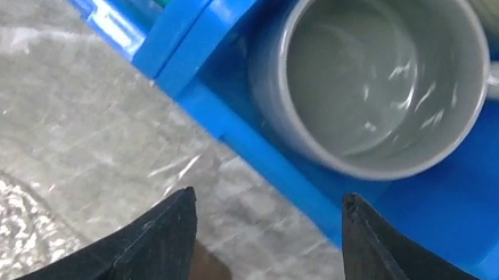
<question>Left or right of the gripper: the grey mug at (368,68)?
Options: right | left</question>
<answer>right</answer>
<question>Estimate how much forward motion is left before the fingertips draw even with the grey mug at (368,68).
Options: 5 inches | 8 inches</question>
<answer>5 inches</answer>
